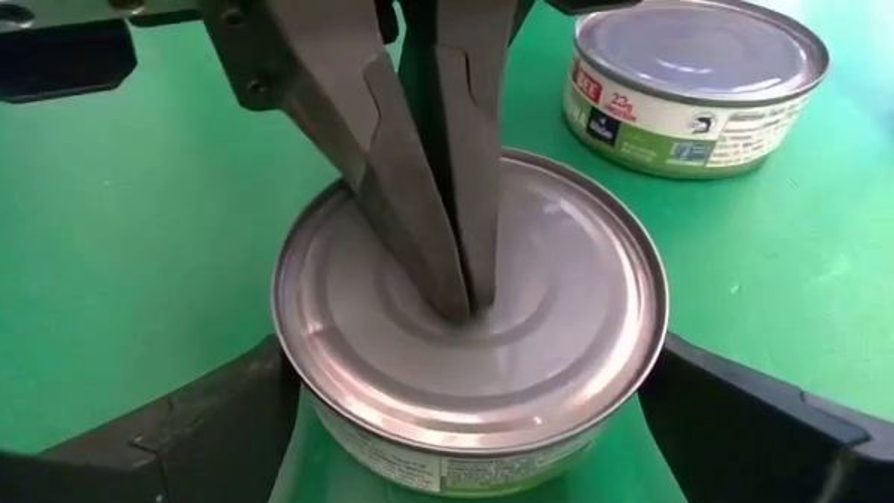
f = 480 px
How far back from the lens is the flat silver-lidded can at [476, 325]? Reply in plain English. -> Approximately 0.100 m.
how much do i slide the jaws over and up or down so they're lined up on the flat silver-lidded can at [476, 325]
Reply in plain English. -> Move the gripper 0.001 m right and 0.010 m up.
